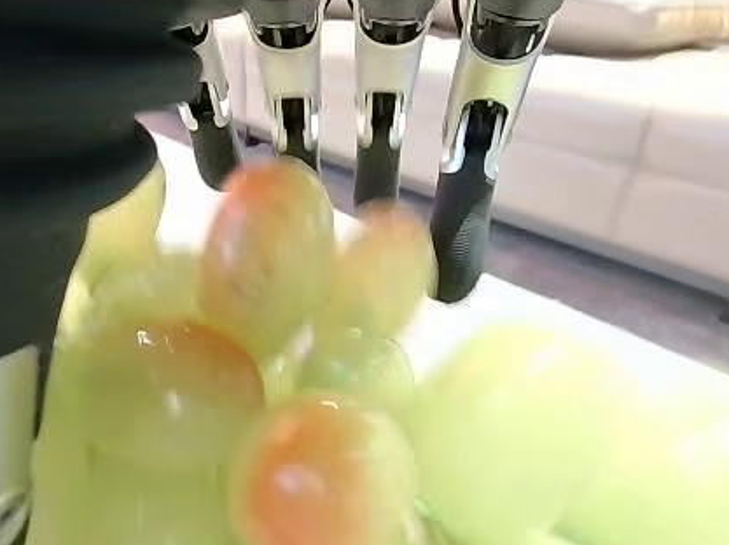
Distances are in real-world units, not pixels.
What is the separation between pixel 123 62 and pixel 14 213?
0.060 ft

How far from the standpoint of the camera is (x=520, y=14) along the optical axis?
11.0 centimetres

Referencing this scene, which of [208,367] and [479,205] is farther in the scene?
[479,205]

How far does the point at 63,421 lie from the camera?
9.7cm

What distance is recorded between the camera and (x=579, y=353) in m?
0.108

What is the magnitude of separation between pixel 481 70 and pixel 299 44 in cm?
5.0

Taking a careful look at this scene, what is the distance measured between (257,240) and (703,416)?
10.2 centimetres

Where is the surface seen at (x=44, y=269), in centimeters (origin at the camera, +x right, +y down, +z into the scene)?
(-3.5, 0.0, 6.0)

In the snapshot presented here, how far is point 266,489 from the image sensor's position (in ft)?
0.290

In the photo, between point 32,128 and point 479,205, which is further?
point 479,205

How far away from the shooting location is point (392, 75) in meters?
0.158

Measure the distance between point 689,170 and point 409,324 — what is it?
991 millimetres

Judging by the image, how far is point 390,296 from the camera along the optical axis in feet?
0.386

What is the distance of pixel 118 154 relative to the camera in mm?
61

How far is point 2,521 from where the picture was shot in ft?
0.222

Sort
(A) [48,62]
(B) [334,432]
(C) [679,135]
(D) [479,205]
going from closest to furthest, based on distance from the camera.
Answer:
(A) [48,62] < (B) [334,432] < (D) [479,205] < (C) [679,135]

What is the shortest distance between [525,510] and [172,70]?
0.291 feet

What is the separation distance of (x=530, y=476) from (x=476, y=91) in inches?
3.22

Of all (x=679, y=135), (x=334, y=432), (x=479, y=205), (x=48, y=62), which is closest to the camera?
(x=48, y=62)

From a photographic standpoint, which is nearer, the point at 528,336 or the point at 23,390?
the point at 23,390

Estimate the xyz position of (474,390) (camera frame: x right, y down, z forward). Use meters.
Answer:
(0.020, 0.022, 0.103)

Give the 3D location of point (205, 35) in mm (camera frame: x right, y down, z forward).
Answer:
(-32, -48, 114)

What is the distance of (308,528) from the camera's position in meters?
0.086
